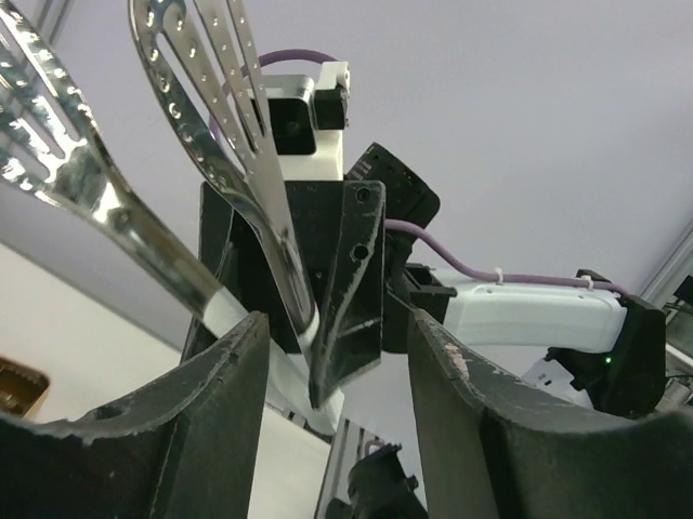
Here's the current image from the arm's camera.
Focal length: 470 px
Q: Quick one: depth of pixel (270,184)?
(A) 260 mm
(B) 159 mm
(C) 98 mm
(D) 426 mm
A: B
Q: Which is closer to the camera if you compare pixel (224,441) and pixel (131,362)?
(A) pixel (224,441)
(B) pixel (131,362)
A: A
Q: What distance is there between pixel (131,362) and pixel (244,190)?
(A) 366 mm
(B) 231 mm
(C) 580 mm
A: C
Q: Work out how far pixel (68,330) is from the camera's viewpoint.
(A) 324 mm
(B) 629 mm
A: B
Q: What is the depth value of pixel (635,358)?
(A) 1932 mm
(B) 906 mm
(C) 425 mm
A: C
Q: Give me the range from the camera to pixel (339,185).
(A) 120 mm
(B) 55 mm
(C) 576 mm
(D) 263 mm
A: D
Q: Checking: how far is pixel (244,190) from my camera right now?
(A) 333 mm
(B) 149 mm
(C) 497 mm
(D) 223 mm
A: B
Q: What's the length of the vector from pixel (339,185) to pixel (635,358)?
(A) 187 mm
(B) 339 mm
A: B
